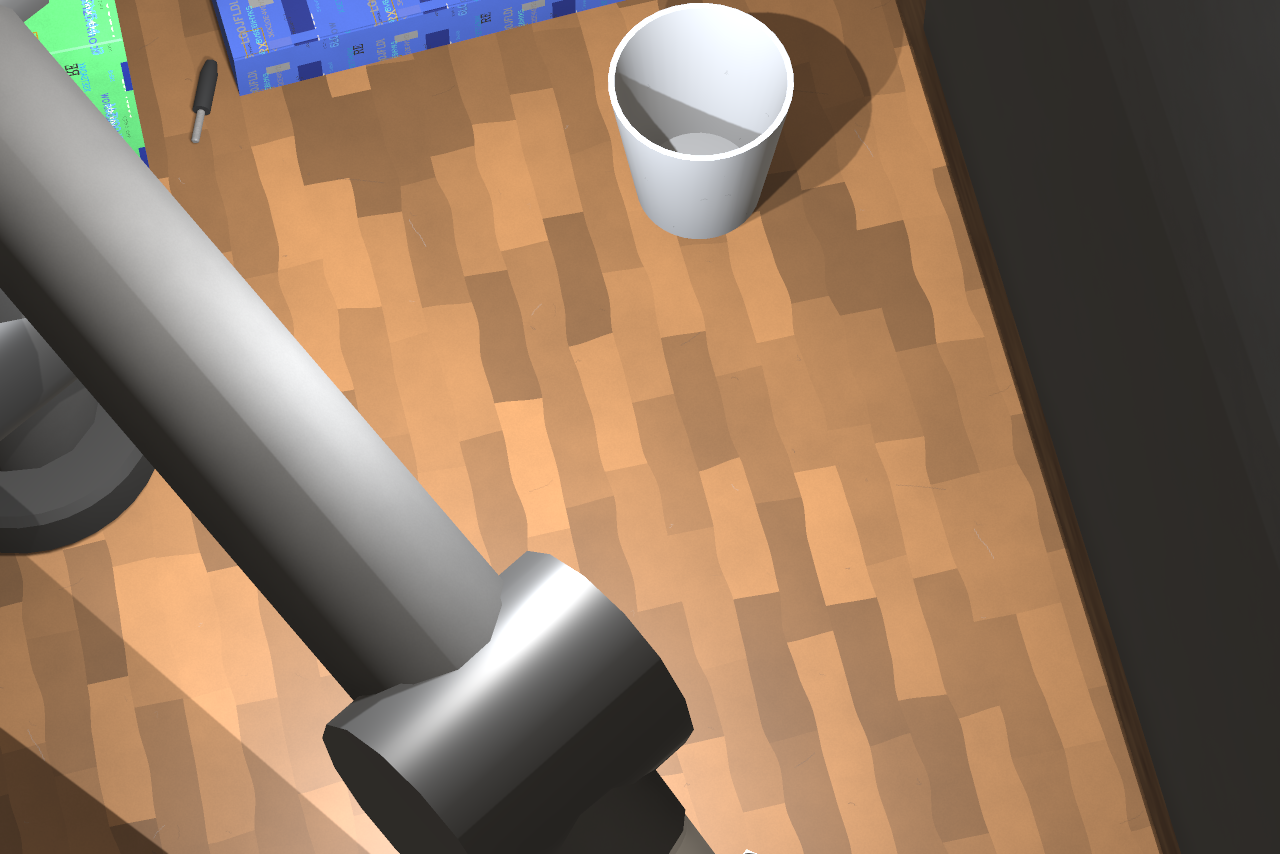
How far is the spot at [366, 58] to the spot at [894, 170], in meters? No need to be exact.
0.3 metres
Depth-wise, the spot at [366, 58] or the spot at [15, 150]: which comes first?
the spot at [15, 150]
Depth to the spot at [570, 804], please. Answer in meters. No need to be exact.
1.6 metres
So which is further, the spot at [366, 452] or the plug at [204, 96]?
the plug at [204, 96]
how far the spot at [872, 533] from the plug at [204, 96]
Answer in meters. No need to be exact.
0.4 metres
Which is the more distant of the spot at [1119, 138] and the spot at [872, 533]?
the spot at [1119, 138]
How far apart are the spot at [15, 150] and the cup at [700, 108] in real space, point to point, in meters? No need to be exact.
0.5 metres
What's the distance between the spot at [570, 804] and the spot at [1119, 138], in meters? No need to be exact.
0.9 metres
